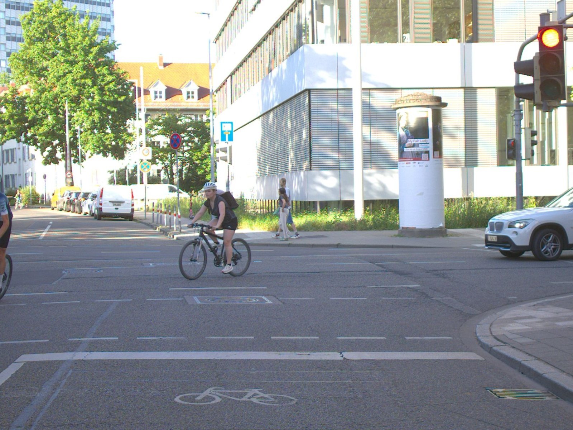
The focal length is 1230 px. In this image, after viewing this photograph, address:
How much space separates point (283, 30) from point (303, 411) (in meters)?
51.4

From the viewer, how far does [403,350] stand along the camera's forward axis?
476 inches

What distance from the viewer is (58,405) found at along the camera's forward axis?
8.79m

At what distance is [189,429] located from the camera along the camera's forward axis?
7922 mm

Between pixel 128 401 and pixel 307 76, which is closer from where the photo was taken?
pixel 128 401

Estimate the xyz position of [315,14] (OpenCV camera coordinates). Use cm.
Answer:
(112, -783, 4815)

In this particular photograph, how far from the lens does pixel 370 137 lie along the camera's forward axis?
43.2 m

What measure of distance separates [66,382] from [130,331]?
3346 millimetres

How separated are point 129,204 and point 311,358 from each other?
52.0 m

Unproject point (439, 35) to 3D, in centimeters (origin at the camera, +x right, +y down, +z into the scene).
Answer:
(592, -691, 4767)

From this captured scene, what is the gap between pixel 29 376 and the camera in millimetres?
10168

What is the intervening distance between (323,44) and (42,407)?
39097mm

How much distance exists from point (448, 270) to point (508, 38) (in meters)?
27.3

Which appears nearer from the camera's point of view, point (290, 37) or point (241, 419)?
point (241, 419)

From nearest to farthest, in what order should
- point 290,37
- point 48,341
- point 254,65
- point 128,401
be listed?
1. point 128,401
2. point 48,341
3. point 290,37
4. point 254,65

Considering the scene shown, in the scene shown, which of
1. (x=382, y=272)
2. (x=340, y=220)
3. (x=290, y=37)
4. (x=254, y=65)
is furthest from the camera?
(x=254, y=65)

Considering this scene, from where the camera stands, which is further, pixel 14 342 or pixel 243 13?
pixel 243 13

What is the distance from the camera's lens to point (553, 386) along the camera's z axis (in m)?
10.0

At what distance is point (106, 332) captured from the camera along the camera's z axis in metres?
13.3

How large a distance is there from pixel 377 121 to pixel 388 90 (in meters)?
1.28

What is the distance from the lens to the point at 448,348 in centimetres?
1222

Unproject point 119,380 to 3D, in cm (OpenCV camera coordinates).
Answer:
(-137, 134, 1002)

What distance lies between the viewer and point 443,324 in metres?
14.3
